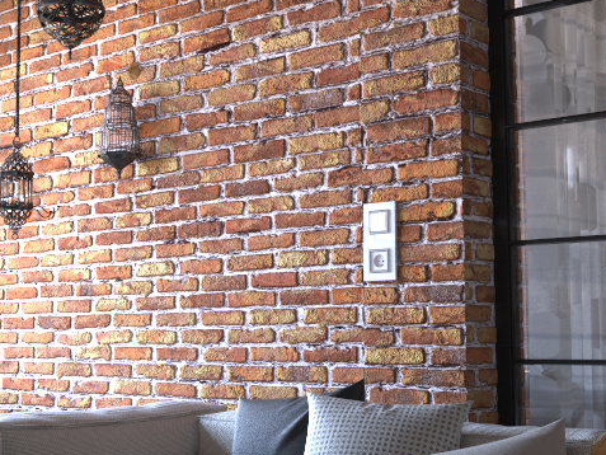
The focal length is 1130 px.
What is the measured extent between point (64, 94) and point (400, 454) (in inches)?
97.9

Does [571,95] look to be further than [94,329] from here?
No

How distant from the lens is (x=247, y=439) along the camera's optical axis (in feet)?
11.0

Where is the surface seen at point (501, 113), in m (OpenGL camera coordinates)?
(0.64, 0.37, -3.70)

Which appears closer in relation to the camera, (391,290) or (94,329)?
(391,290)

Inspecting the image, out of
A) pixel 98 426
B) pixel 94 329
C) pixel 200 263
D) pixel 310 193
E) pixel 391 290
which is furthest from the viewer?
pixel 94 329

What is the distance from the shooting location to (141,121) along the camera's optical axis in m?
4.47

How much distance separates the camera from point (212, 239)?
4.19 metres

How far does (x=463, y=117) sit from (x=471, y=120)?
2.5 inches

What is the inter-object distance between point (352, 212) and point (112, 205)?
119cm

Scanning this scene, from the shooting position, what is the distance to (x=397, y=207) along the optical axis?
3698 millimetres

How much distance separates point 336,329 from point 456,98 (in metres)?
0.86

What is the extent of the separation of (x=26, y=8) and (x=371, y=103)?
198cm

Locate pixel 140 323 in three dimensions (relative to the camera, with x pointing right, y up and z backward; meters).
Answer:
(-0.64, -0.38, -4.38)

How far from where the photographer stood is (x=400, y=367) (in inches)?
143

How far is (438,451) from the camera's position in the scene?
3014 mm

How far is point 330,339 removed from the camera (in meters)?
3.82

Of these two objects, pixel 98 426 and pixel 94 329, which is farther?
pixel 94 329

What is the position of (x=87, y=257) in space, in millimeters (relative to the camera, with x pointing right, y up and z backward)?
(-894, -124, -4608)

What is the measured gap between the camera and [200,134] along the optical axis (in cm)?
426

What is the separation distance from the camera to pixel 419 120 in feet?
12.0

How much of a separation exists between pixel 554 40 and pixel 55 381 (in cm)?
245

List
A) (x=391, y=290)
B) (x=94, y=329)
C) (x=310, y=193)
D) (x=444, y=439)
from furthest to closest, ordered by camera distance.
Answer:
1. (x=94, y=329)
2. (x=310, y=193)
3. (x=391, y=290)
4. (x=444, y=439)
